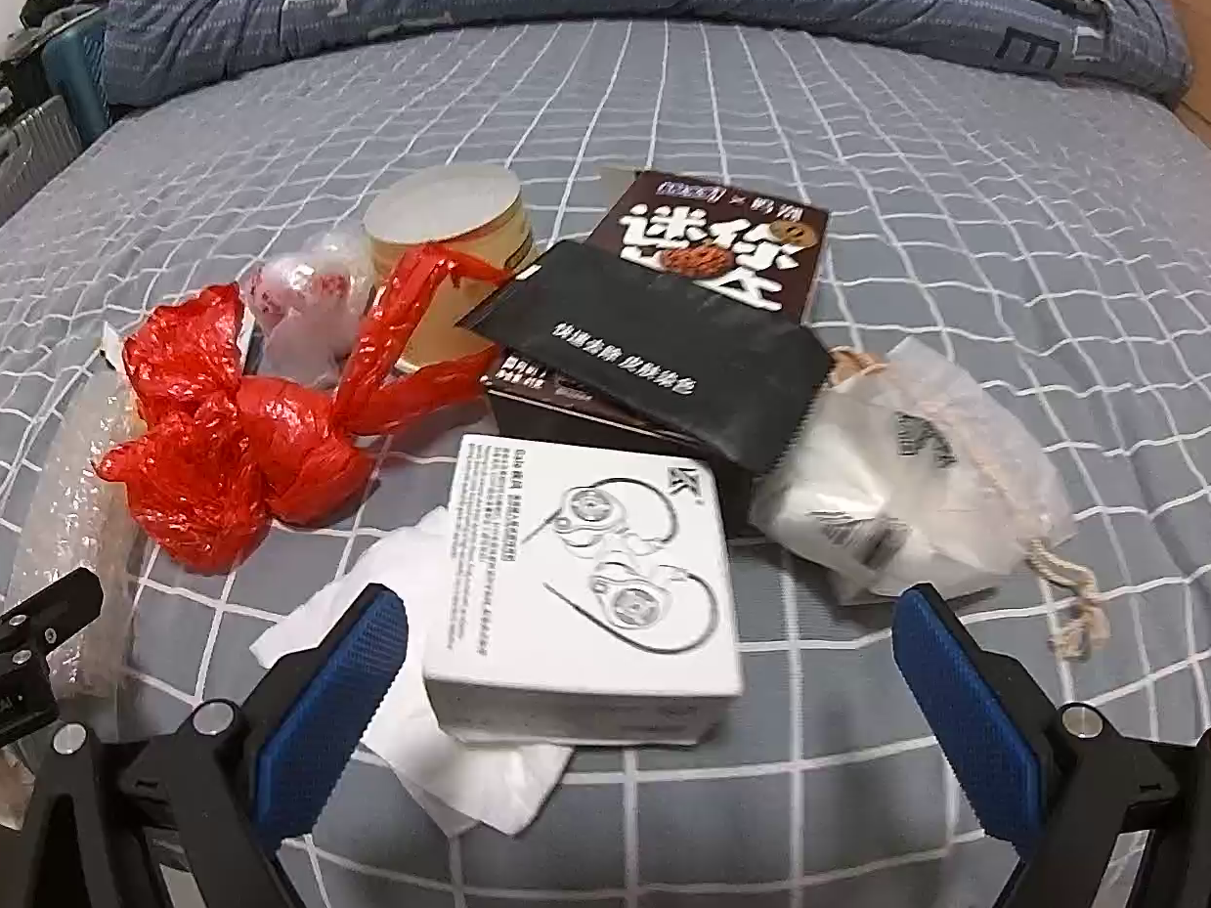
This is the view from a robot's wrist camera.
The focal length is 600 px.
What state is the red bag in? It is crumpled and tied up.
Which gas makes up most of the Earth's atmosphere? Nitrogen
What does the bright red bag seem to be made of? It seems to be made of thin, shiny plastic.
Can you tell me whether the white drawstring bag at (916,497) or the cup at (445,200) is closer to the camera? The white drawstring bag
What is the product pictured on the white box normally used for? Listening to audio
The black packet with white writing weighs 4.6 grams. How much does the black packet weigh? The black packet weighs 4.6 grams.
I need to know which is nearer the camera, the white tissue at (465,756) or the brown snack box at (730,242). The white tissue
